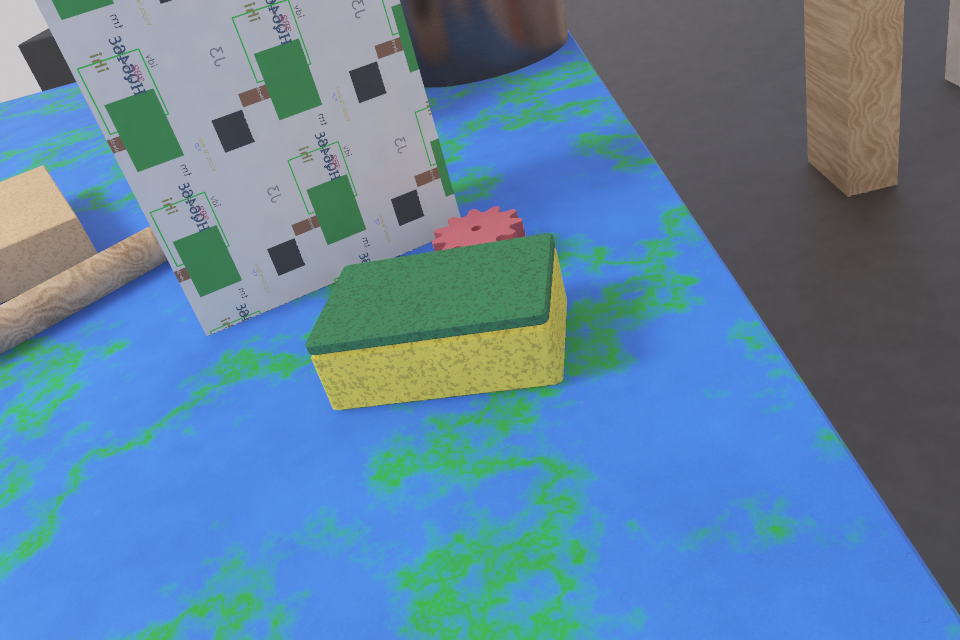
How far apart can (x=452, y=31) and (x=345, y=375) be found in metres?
0.446

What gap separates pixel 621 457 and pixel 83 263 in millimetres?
374

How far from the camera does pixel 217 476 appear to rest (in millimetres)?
330

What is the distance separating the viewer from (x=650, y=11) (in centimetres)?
364.3

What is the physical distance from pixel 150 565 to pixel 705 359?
22.3 cm

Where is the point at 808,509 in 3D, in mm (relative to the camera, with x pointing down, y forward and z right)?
(58, 247, 100)

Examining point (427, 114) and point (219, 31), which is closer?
point (219, 31)

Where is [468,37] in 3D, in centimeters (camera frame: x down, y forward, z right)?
(-24.2, 69.0, -1.0)

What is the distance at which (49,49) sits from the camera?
2.555m

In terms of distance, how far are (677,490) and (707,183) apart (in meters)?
1.954

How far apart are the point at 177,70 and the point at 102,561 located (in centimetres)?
21.8

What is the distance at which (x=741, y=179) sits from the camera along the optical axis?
207.5cm

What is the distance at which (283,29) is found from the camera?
38.5 cm

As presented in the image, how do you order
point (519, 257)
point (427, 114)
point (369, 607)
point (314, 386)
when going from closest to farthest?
point (369, 607), point (519, 257), point (314, 386), point (427, 114)

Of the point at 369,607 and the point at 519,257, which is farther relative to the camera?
the point at 519,257

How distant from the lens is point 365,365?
0.330 m

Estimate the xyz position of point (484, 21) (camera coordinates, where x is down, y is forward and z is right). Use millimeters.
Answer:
(-253, 683, 4)

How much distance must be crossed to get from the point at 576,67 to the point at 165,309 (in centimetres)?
39.2

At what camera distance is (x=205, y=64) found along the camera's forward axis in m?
0.378

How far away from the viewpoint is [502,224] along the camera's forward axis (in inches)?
16.09

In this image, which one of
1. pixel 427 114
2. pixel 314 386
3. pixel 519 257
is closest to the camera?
pixel 519 257

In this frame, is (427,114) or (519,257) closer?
(519,257)

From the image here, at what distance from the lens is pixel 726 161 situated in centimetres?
218.3
